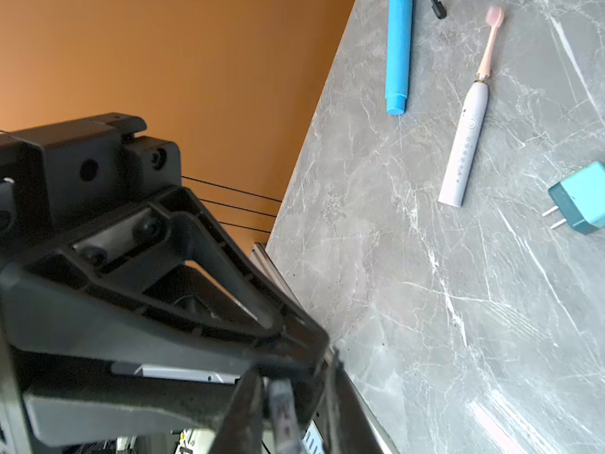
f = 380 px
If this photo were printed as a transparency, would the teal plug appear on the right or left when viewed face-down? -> left
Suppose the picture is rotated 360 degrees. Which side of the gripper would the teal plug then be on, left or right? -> right
